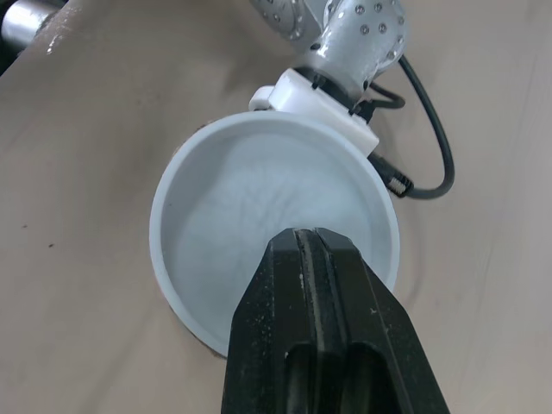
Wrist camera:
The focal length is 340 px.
1. Estimate the camera's range to pixel x=34, y=90. Measure in cm.
21.8
2. Let me know the depth of pixel x=206, y=218. Measure in cm.
10.3
3. Distance between pixel x=99, y=261 and pixel x=97, y=321 please
Measure in cm.
3.5
